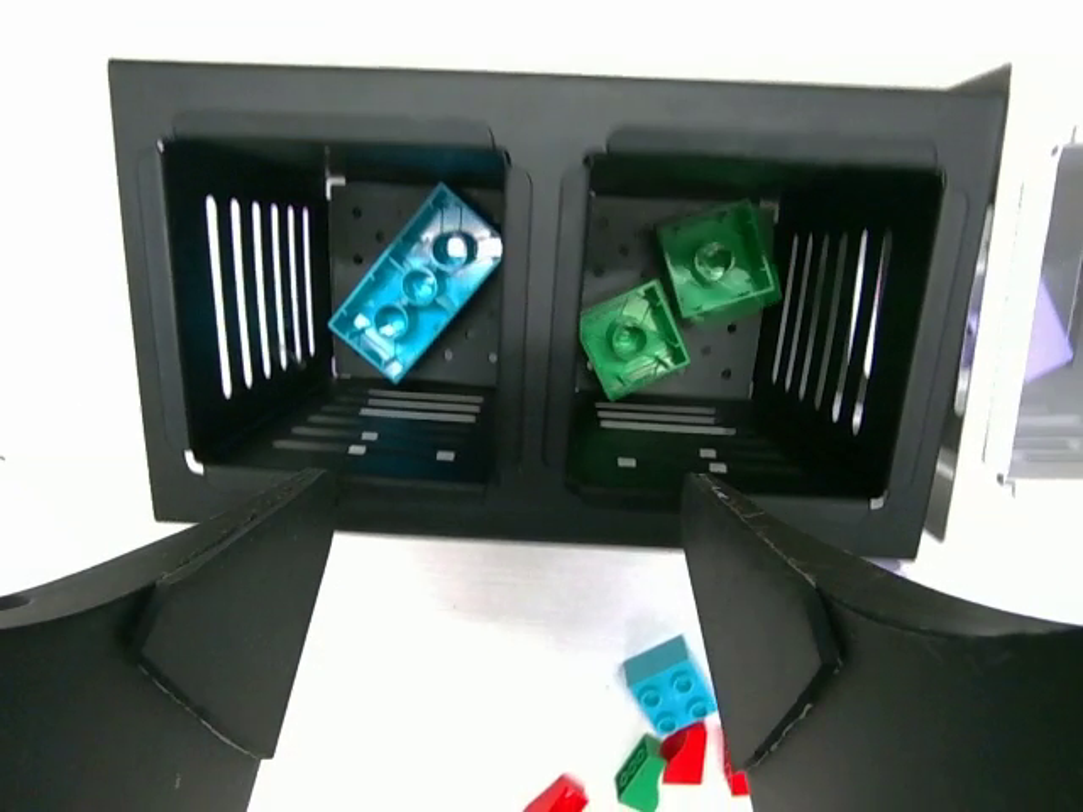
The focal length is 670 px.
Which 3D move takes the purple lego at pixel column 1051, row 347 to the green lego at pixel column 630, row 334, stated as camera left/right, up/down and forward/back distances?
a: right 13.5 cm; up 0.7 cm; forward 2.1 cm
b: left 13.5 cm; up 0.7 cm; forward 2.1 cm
b

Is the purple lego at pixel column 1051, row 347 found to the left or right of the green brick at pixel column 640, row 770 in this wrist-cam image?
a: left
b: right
b

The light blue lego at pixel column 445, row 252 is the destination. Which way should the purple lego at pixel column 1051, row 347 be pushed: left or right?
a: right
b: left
b

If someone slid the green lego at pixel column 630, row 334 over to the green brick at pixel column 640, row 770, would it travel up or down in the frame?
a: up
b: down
b

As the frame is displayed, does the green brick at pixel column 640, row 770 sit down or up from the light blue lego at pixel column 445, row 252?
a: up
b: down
b

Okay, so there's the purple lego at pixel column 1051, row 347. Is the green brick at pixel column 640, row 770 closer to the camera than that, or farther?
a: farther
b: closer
a

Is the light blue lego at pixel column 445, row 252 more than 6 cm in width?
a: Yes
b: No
b

